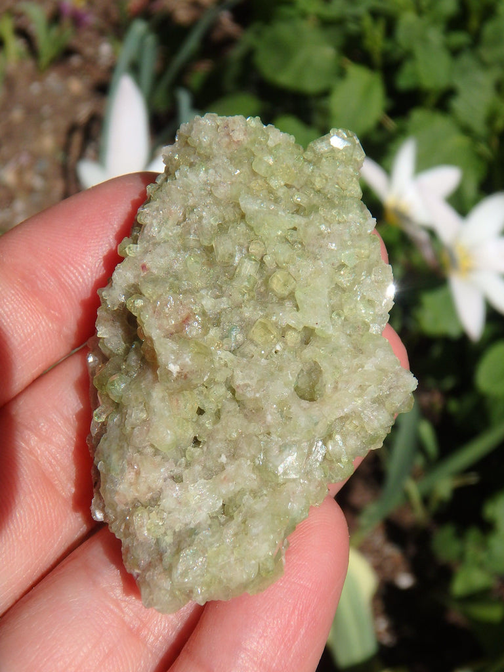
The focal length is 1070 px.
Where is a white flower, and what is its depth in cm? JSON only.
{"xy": [122, 138], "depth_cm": 38.5}
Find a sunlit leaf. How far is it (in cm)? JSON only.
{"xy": [296, 56], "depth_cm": 41.7}
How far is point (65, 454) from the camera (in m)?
0.316
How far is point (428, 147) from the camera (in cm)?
40.8
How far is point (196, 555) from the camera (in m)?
0.278
